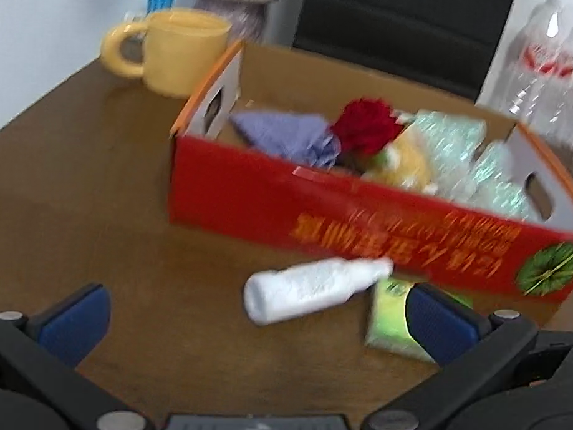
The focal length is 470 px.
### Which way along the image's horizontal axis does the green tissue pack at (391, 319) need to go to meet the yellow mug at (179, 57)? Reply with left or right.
Left.

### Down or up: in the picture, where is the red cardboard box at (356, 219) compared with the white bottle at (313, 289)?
Up.

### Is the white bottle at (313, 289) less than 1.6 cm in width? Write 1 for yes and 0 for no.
0

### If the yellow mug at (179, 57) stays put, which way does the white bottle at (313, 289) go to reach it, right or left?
Left.

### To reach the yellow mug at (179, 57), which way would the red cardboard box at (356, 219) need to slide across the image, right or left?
Left.

